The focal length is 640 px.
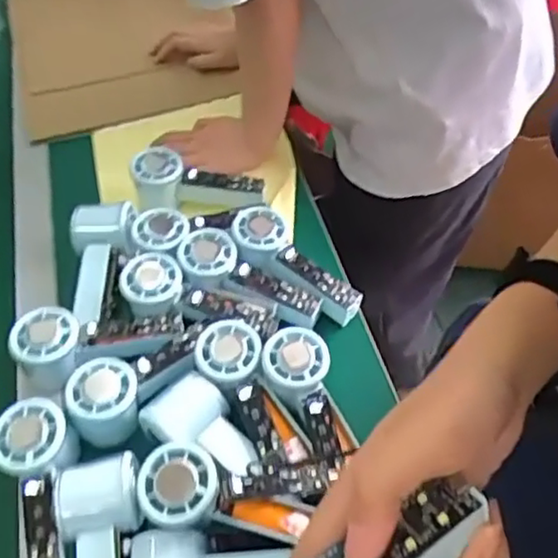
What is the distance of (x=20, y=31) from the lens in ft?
4.059

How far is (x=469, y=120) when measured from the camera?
2.372 ft

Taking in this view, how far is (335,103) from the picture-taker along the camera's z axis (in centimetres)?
75.8

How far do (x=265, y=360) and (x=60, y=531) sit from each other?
204 mm

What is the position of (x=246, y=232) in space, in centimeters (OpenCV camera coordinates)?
(-3.3, -4.6, 64.4)

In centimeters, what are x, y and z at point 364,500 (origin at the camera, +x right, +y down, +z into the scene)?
(3.0, 7.8, 23.2)

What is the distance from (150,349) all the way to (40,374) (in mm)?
105

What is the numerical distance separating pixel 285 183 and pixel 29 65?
0.838m

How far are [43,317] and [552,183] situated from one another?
3.584 ft

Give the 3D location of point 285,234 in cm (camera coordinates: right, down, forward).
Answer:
(0.6, -4.5, 65.2)

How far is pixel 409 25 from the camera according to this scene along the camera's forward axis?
2.053ft

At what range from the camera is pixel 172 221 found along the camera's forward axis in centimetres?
66.3

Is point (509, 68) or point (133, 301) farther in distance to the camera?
point (509, 68)

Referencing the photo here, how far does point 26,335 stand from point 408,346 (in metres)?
0.695

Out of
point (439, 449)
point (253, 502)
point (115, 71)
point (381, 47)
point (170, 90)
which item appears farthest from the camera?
point (115, 71)

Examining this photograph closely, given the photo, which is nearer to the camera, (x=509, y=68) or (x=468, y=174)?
(x=509, y=68)

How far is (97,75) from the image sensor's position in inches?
55.07

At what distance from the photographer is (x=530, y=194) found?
1.320 metres

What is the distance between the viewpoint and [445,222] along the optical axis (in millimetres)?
896

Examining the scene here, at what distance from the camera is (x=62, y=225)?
707mm

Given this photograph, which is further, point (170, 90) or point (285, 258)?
point (170, 90)

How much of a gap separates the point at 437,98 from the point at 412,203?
0.509ft

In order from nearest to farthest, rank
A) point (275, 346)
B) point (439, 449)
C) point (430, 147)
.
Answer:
point (439, 449), point (275, 346), point (430, 147)
